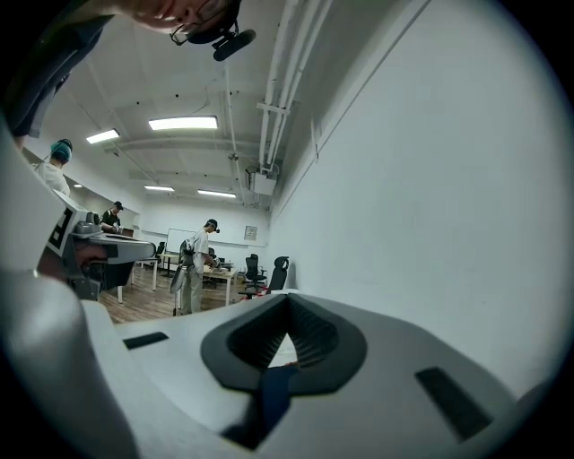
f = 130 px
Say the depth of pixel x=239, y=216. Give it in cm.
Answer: 482.4 cm.
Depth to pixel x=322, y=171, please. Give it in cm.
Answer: Looks like 108.1 cm.
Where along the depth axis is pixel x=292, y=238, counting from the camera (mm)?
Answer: Looks like 1803 mm.
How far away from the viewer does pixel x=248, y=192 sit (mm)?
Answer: Somewhere near 4277 mm.
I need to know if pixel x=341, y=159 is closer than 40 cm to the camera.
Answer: no
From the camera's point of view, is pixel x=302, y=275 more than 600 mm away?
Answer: yes
